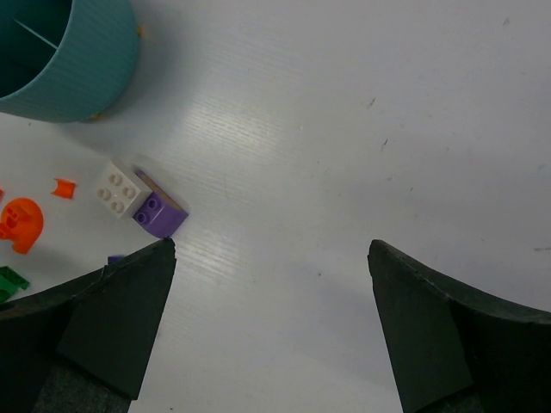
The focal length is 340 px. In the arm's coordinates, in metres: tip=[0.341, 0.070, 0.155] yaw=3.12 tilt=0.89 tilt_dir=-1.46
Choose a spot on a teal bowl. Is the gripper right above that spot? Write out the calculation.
Teal bowl: pixel (70, 51)
Spot straight below the gripper: (306, 226)
Gap right in the picture ≈ -0.152 m
Gap up in the picture ≈ 0.125 m
Picture right, in the arm's axes = (cos(yaw), sin(yaw)) = (cos(3.12), sin(3.12)) = (-1.000, 0.022)
Picture up, in the arm's axes = (-sin(yaw), cos(yaw)) = (-0.022, -1.000)
Move = gap right · picture right + gap up · picture up = -0.152 · (-1.000, 0.022) + 0.125 · (-0.022, -1.000) = (0.149, -0.128) m
Target = tip + move = (0.341, 0.070) + (0.149, -0.128) = (0.490, -0.058) m
Distance to move = √(0.149² + (-0.128)²) = 0.196 m
Lined up (within 0.02 m)? 0.196 ≥ 0.02, so no
